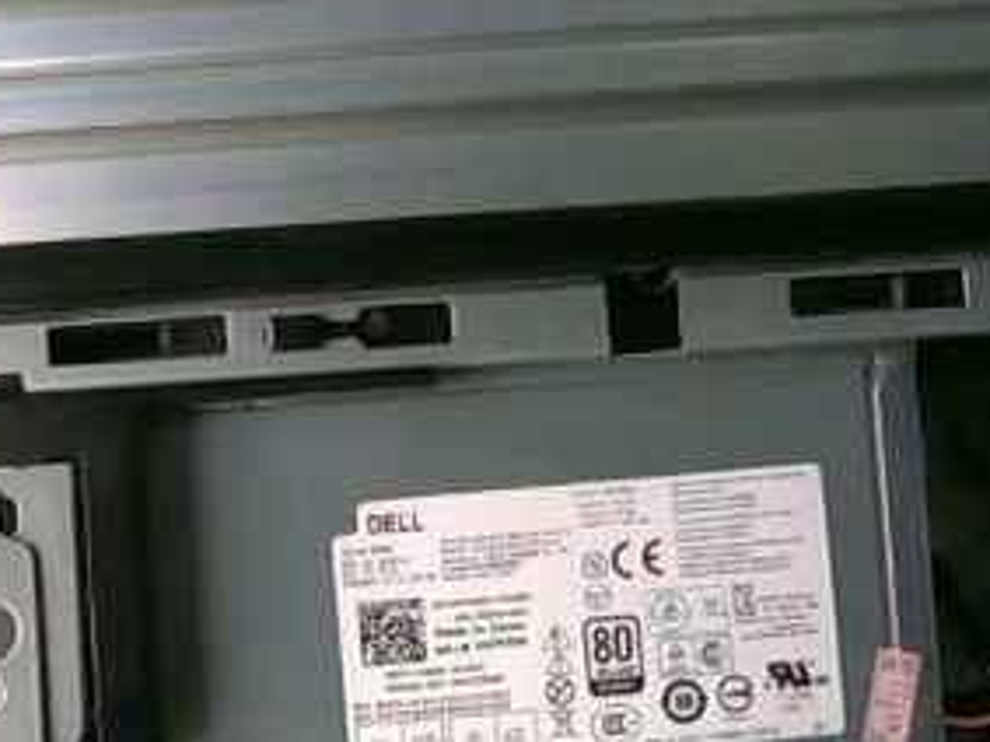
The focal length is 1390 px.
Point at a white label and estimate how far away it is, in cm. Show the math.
Position in the image: (596, 617)
Endpoints: (340, 643), (831, 599)
Size in pixels = sqrt((831 - 340)^2 + (643 - 599)^2) = 493 px
True size: about 7.7 cm
Distance from the camera = focal length * true size / size in pixels = 1390 * 7.7 / 493 = 21.7 cm
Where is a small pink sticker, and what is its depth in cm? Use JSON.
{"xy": [893, 701], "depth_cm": 21.6}
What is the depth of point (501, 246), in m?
0.207
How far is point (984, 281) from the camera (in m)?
0.209
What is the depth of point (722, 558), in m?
0.216
